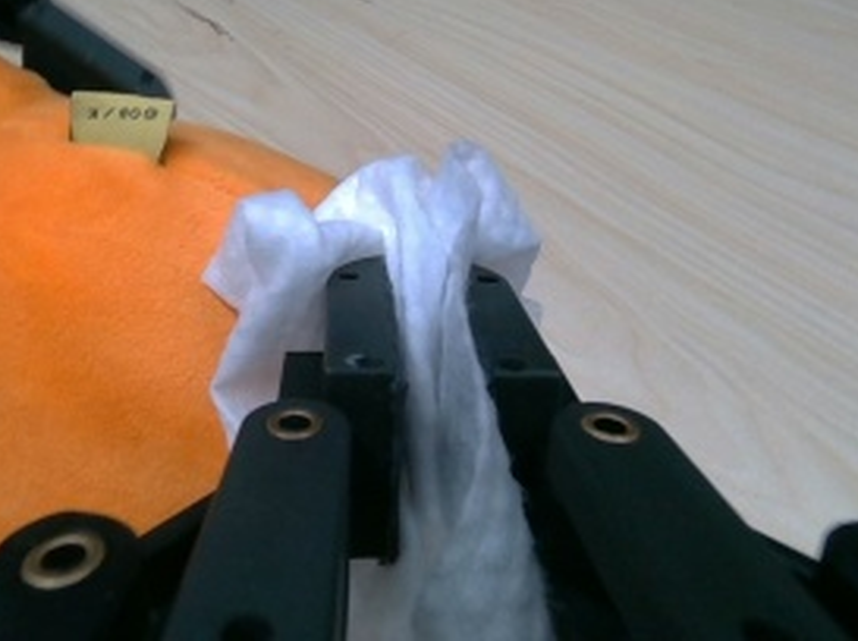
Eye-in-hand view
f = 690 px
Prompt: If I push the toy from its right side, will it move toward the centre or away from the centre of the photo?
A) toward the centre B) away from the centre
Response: B)

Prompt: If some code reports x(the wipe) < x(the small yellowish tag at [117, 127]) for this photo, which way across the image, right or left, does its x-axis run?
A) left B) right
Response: A)

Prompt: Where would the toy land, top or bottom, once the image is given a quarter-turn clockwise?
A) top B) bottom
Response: A)

